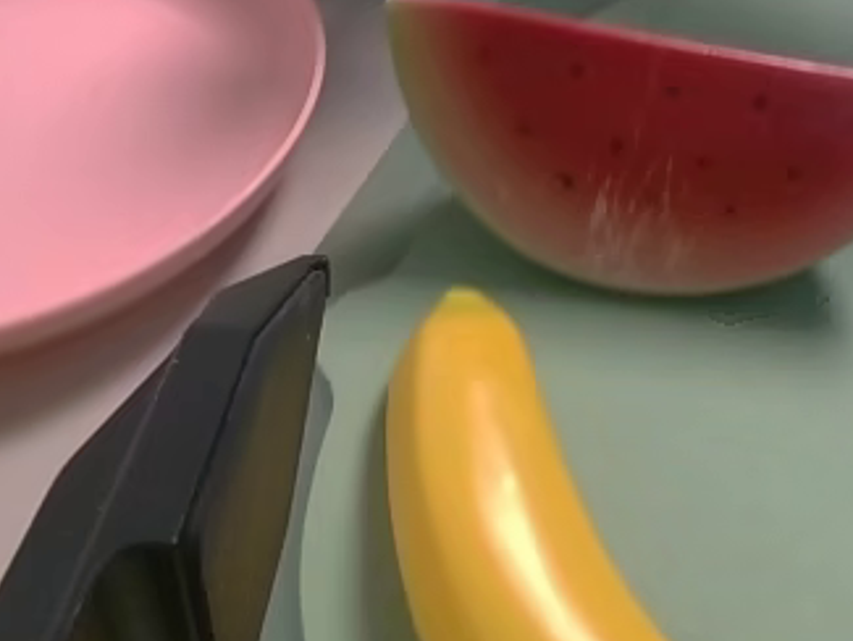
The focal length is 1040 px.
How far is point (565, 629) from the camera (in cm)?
17.0
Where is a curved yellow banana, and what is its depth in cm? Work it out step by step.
Position in the image: (539, 637)
Edge pixels: (417, 634), (592, 527)
Size in the image = sqrt((592 - 417)^2 + (634 - 527)^2) = 205 px
Real size: about 3.6 cm
Distance = focal length * real size / size in the image = 1040 * 3.6 / 205 = 18.3 cm
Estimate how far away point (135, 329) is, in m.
0.26
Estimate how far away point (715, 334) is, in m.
0.26
